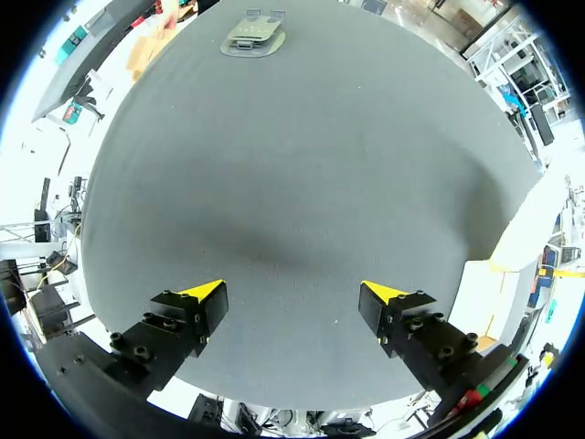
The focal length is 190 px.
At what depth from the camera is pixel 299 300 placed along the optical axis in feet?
0.530

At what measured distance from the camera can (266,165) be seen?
6.58 inches

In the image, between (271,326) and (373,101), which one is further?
(373,101)

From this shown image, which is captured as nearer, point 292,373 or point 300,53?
point 292,373

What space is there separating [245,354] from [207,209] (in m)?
0.149

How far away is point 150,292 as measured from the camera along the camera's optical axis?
0.150 metres

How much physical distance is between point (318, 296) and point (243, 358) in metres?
0.105

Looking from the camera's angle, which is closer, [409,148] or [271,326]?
[271,326]

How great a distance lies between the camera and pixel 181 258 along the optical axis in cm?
15.6

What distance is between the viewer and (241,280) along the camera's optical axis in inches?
6.27

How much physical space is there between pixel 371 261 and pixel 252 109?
188mm

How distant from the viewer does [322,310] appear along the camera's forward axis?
0.162 m

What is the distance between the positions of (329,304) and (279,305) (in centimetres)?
4.6

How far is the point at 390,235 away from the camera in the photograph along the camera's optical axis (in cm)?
17.1

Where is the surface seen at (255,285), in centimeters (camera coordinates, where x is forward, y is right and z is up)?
(16.0, -3.4, -6.2)

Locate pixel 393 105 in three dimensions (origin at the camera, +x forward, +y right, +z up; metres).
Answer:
(0.183, 0.119, 0.131)

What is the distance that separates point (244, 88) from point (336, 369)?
0.322 metres

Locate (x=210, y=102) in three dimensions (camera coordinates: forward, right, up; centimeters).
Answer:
(16.7, -8.9, 11.9)

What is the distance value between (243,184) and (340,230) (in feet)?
0.312

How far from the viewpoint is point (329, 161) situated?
17.1 cm

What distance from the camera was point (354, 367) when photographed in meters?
0.160
